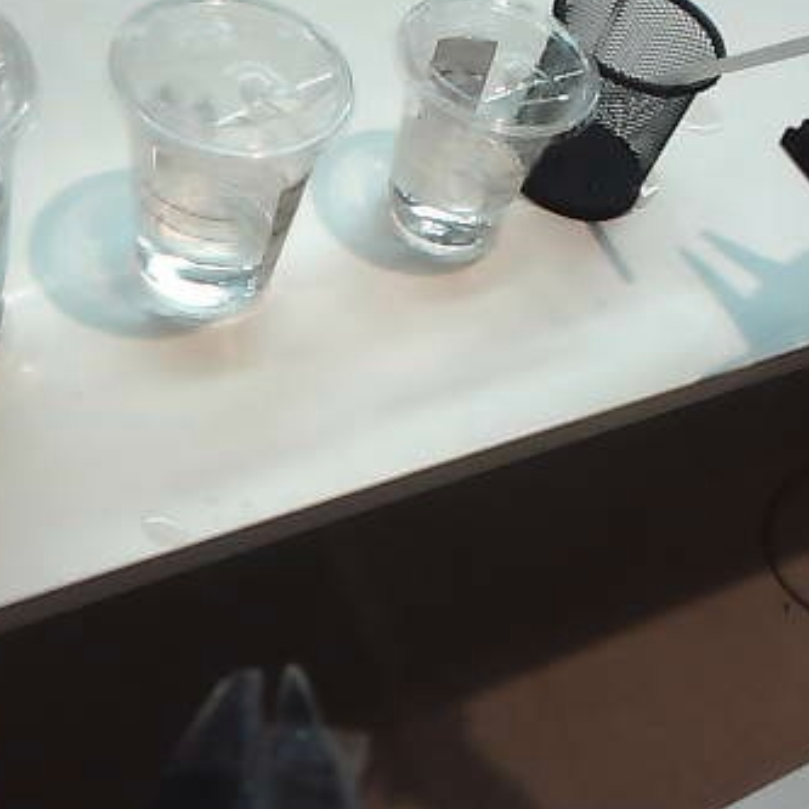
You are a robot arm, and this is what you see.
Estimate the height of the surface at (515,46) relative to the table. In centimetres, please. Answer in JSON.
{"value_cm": 11.0}

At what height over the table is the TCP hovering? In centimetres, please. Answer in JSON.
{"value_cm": 31.7}

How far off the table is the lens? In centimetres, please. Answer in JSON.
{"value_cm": 41.5}

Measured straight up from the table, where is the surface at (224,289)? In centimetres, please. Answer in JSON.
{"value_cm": 2.2}

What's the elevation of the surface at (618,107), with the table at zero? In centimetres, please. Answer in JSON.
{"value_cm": 7.7}

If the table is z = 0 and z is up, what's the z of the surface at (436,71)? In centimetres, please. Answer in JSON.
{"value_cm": 10.9}

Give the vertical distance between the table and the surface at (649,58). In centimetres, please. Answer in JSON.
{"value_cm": 8.0}

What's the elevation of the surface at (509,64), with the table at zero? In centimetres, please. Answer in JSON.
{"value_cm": 10.8}

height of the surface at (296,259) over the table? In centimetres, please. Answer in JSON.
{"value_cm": 0.0}

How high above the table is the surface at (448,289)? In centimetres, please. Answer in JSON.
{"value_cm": 0.0}

